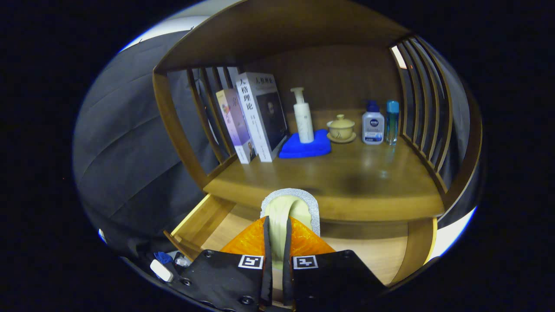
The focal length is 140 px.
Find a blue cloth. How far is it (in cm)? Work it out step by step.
Pixel: (295, 150)
Edges: (282, 148), (329, 141)
Size in the image = sqrt((329 - 282)^2 + (148 - 141)^2) = 48 px
Physical size: about 13.1 cm
Depth = focal length * physical size / size in the image = 140 * 13.1 / 48 = 38.2 cm
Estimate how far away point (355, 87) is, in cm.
33.0
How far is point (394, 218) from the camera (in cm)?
14.6
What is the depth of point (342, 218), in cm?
18.2
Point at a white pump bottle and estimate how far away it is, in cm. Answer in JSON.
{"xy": [301, 108], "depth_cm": 35.1}
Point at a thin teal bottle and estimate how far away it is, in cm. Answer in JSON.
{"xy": [392, 122], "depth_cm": 27.4}
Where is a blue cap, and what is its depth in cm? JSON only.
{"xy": [392, 103], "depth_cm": 24.2}
